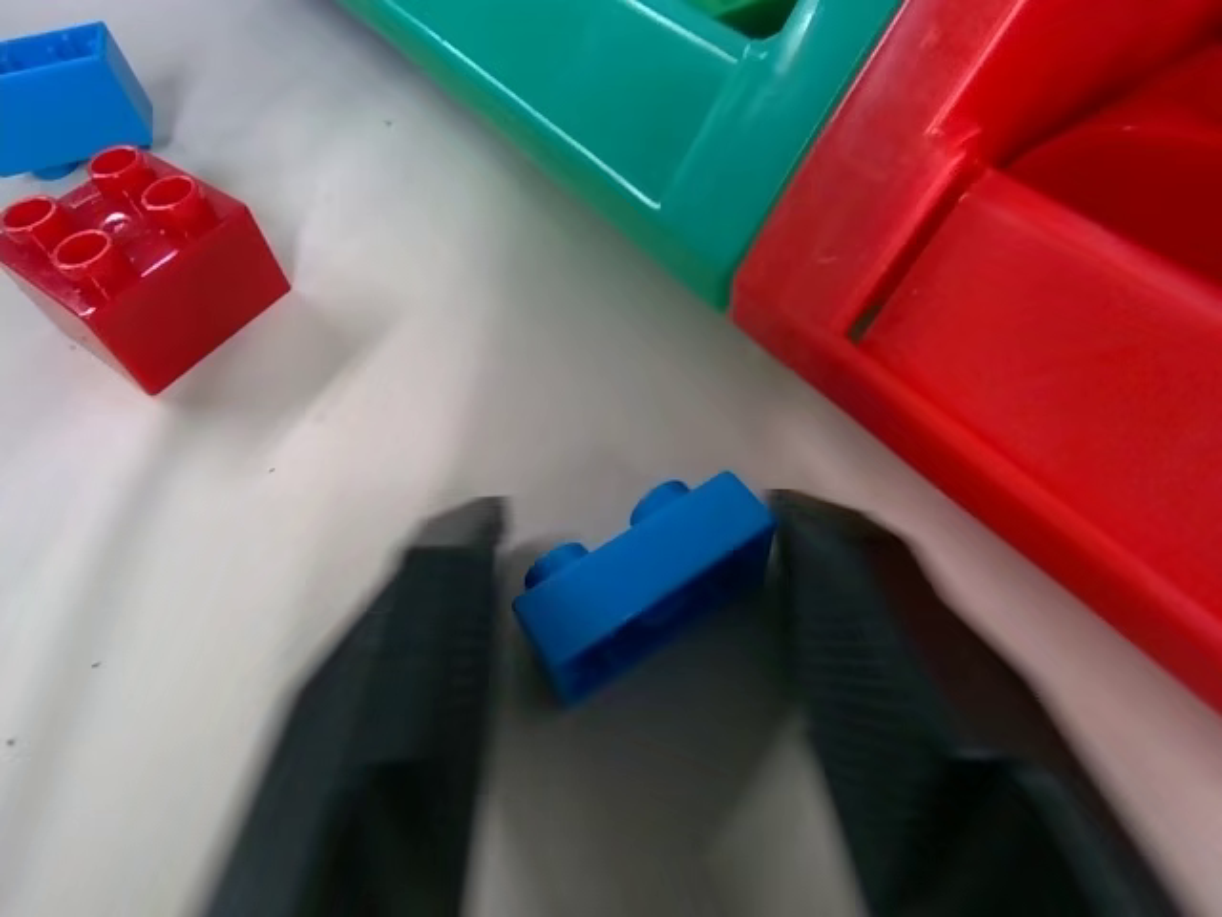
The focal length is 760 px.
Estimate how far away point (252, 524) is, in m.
0.114
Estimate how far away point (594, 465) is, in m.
0.113
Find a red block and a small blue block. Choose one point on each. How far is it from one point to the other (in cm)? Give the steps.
Red block: pixel (146, 262), depth ≈ 11.5 cm
Small blue block: pixel (596, 610), depth ≈ 8.5 cm
Difference in the image plane ≈ 8.4 cm
Depth difference = 11.5 - 8.5 = 3.0 cm
Distance = sqrt(difference in the image plane^2 + depth difference^2) = sqrt(8.4^2 + 3.0^2) = 8.9 cm
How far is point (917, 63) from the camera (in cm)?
6.7
